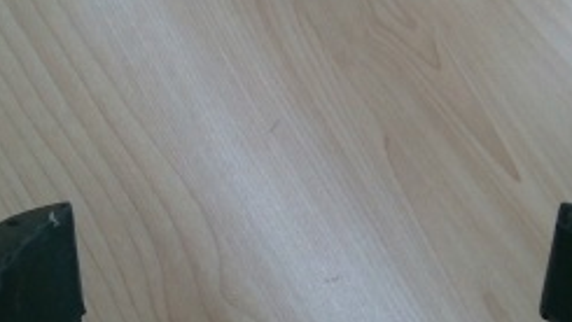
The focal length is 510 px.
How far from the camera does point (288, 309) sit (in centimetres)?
22.7

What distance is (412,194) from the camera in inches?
10.03

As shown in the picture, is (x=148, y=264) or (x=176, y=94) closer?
(x=148, y=264)

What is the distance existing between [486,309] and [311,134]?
4.77 inches

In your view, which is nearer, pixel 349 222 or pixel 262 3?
pixel 349 222

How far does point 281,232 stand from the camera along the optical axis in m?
0.236

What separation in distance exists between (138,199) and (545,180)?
0.684ft

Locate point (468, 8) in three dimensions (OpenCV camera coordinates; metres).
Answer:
(0.101, -0.084, 0.291)

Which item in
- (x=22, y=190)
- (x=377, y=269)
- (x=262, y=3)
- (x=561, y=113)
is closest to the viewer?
(x=22, y=190)

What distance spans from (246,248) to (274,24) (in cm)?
11.5

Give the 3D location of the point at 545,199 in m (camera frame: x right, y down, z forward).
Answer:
(0.136, 0.021, 0.270)

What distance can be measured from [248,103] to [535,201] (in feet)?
0.517

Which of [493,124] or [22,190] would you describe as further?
[493,124]

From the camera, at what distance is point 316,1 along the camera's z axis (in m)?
0.272

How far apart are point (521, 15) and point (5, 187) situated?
284mm

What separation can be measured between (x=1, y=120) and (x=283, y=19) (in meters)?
0.143

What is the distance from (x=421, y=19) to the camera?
0.927 ft

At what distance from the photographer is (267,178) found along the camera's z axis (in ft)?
0.791

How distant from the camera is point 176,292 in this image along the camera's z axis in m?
0.219

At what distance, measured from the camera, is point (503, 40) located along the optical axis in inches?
11.44

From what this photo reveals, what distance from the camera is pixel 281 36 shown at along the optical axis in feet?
0.860

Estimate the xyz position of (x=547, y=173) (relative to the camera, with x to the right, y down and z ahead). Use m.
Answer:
(0.139, 0.007, 0.274)

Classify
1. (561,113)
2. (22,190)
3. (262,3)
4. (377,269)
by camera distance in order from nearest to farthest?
(22,190) → (377,269) → (262,3) → (561,113)
